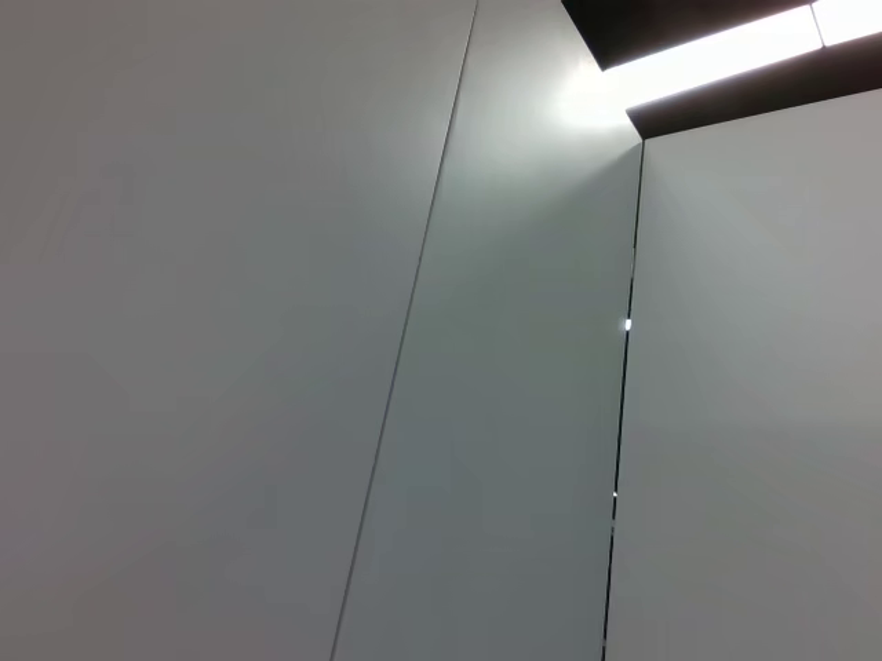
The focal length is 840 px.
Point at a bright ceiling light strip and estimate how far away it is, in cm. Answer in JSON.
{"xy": [786, 35], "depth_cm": 282.4}
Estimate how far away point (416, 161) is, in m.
0.704
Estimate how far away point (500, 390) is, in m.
0.791
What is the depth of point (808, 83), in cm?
291.8
